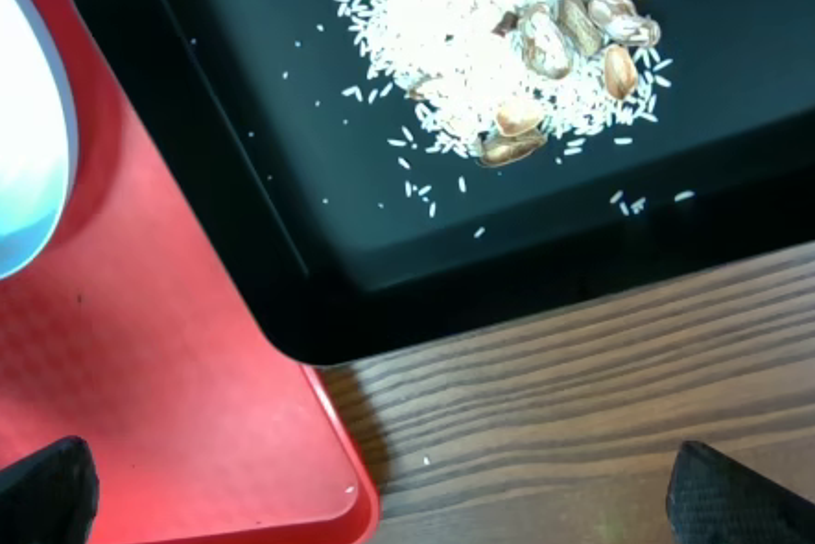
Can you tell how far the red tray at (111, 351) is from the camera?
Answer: Depth: 12.8 inches.
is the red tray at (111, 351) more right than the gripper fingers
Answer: No
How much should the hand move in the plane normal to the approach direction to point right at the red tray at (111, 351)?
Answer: Move 5.9 inches to the left and 4.5 inches down.
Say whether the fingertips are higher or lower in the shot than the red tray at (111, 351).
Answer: The fingertips are lower in the shot.
